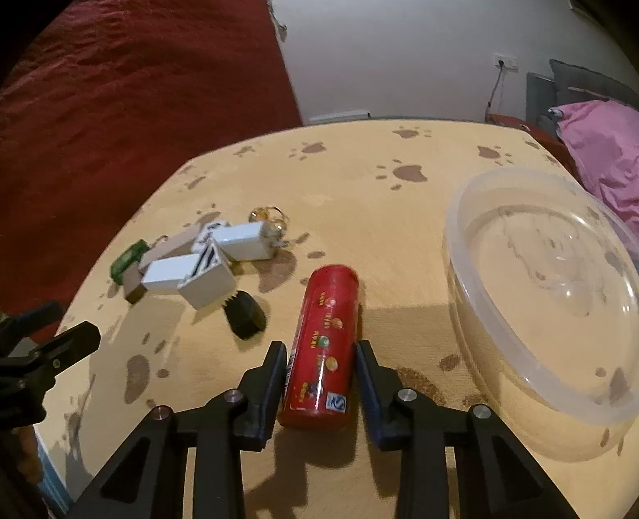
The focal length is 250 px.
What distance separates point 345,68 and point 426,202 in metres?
1.520

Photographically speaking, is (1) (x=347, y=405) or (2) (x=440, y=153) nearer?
(1) (x=347, y=405)

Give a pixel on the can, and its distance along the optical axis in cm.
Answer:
[321, 346], 10.6 cm

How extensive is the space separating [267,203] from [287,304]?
0.470 feet

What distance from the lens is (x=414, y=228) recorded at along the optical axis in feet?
0.646

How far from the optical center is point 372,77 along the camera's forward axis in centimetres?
123.8

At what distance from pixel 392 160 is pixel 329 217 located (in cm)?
12.9

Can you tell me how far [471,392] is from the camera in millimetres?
103

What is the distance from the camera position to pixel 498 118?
3.380 ft

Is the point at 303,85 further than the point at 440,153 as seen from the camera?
Yes

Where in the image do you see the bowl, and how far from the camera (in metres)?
(538, 289), 0.129 metres

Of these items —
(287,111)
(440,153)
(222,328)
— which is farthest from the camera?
(287,111)

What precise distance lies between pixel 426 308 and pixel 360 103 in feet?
5.339

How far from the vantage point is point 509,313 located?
126mm

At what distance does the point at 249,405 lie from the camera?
0.071 metres

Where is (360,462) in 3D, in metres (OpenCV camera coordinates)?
(0.020, 0.098, 0.093)

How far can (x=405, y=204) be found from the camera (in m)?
0.221

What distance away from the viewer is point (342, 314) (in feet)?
0.398

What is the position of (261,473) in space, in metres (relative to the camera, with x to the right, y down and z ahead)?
(-0.032, 0.112, 0.096)
